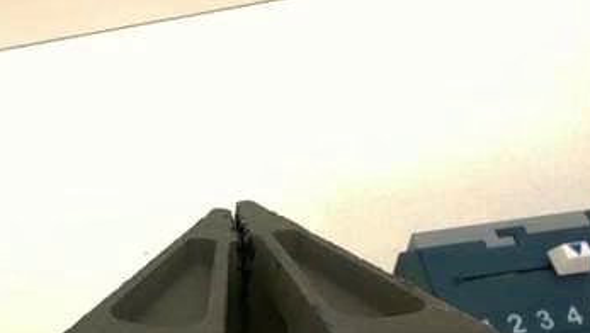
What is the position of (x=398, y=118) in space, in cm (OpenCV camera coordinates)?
(7.9, -3.9, 59.7)

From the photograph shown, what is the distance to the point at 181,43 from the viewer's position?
636 millimetres

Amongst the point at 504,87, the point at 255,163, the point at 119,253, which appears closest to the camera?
the point at 119,253

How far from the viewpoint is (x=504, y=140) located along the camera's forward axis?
58.8 cm

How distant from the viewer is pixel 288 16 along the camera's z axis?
26.25 inches

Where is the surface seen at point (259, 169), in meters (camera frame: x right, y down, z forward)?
(-0.028, 0.001, 0.556)

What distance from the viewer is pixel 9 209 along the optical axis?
518 mm

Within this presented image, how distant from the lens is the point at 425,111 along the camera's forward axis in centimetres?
60.2

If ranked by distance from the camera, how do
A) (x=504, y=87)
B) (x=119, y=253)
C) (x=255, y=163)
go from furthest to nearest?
1. (x=504, y=87)
2. (x=255, y=163)
3. (x=119, y=253)

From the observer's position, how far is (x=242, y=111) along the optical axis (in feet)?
1.94

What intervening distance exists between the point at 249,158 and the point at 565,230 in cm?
22.7

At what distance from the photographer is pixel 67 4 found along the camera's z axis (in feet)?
1.99

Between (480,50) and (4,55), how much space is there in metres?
0.41

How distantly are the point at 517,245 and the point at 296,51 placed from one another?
0.28 m

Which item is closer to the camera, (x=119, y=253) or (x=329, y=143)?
(x=119, y=253)

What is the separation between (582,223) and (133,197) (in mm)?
291

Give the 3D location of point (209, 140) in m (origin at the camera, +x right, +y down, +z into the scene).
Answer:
(-0.067, -0.021, 0.570)

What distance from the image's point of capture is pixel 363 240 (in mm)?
523

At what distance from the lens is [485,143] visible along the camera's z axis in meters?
0.58

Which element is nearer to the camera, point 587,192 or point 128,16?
point 587,192

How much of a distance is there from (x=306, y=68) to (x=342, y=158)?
0.328 feet

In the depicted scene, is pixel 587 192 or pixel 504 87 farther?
pixel 504 87

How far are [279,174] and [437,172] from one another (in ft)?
0.38
